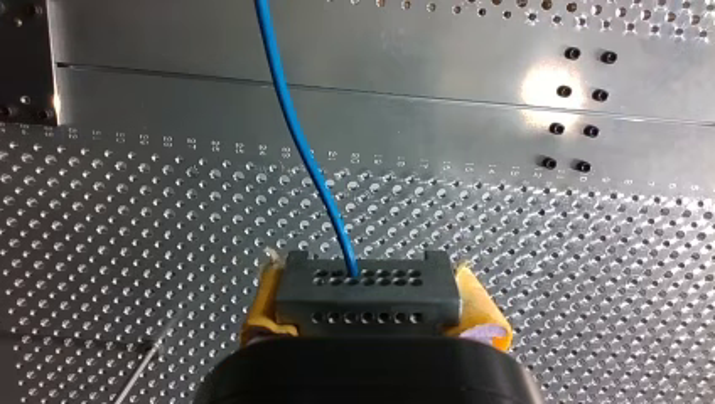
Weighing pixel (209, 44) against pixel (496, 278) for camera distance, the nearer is pixel (209, 44).
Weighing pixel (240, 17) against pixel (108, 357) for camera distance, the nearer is pixel (240, 17).
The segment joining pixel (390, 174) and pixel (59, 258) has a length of 0.311 m.
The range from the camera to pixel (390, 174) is 0.444 m.
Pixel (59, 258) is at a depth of 0.465 m.
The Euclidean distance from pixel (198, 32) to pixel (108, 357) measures 0.322 m.
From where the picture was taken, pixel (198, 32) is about 0.406 m away.
